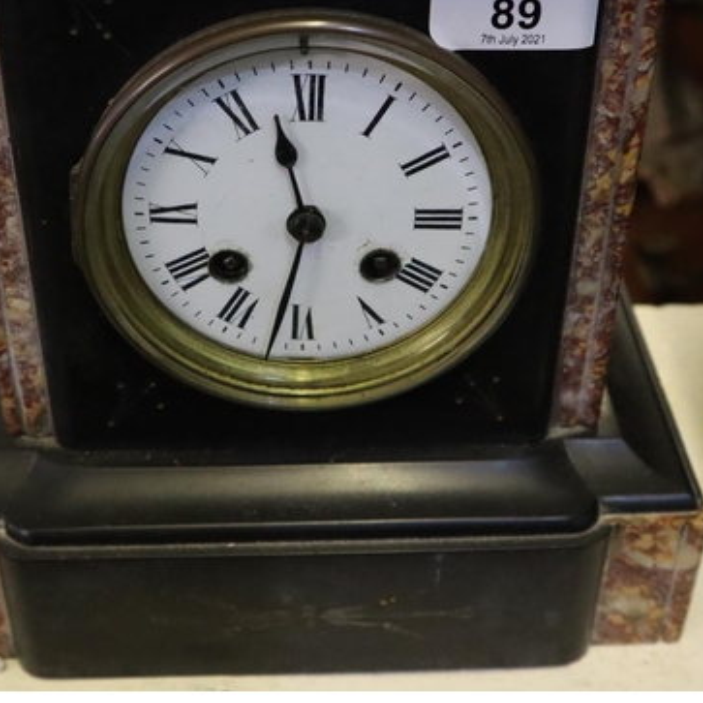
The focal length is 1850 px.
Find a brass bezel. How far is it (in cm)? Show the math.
Pixel: (306, 372)
Edge pixels: (74, 233), (535, 221)
Span in pixels = √((535 − 74)² + (233 − 221)²) = 461 px
Real span ≈ 12.7 cm
Distance = focal length × real span ÷ span in pixels = 1850 × 12.7 ÷ 461 = 51.0 cm
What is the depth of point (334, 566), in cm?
52.9
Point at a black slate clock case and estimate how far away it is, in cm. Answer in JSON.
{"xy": [231, 475], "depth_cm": 53.6}
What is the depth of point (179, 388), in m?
0.533
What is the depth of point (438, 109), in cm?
48.6
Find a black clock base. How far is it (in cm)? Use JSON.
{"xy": [297, 547], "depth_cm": 52.4}
